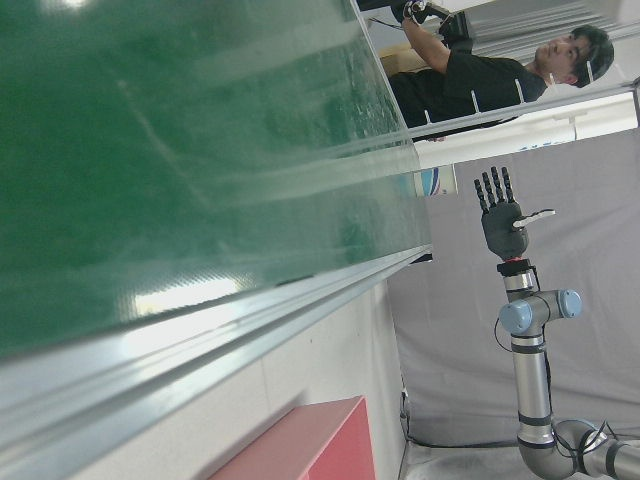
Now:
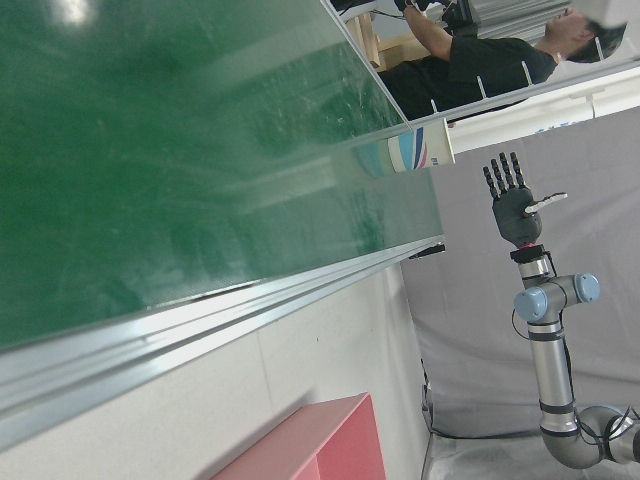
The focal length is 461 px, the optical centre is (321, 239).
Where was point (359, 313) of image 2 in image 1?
[348, 317]
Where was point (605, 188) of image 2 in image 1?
[588, 208]
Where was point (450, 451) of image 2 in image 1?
[425, 458]
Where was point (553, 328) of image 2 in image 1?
[536, 341]
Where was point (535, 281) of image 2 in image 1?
[519, 294]
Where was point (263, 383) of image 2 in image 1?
[261, 382]
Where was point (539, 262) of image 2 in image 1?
[524, 276]
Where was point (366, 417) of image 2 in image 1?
[361, 420]
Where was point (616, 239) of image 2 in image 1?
[596, 258]
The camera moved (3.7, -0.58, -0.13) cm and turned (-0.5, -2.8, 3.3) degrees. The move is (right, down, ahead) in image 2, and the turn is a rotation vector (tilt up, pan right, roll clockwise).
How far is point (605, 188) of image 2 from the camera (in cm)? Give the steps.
Same point in image 1: (588, 208)
Lens distortion: small
Corrected for the turn = (588, 208) rotated by (0.5, 2.8, -3.3) degrees = (617, 186)
Shift in x = 617 - 605 = 12 px
Pixels from centre = 617 - 321 = 296 px
Depth = (focal length * move right - pixels from centre * move ahead) / shift = (461 * 3.7 - 296 * (-0.13)) / 12 = (1705.7 - (-38.48)) / 12 = 1744.18 / 12 = 145.3 cm
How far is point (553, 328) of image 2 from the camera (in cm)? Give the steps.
Same point in image 1: (536, 341)
Lens distortion: small
Corrected for the turn = (536, 341) rotated by (0.5, 2.8, -3.3) degrees = (569, 326)
Shift in x = 569 - 553 = 16 px
Pixels from centre = 569 - 321 = 248 px
Depth = (focal length * move right - pixels from centre * move ahead) / shift = (461 * 3.7 - 248 * (-0.13)) / 16 = (1705.7 - (-32.24)) / 16 = 1737.94 / 16 = 108.6 cm
